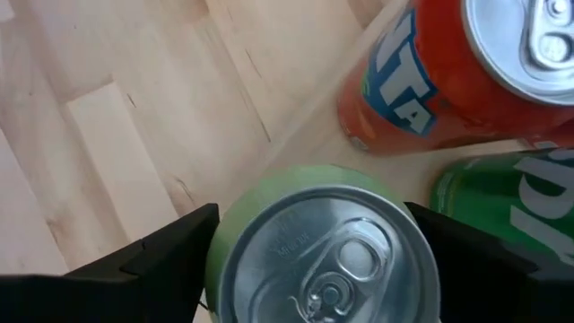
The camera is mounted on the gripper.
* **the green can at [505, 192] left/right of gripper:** Right
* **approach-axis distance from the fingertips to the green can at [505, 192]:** 2.7 centimeters
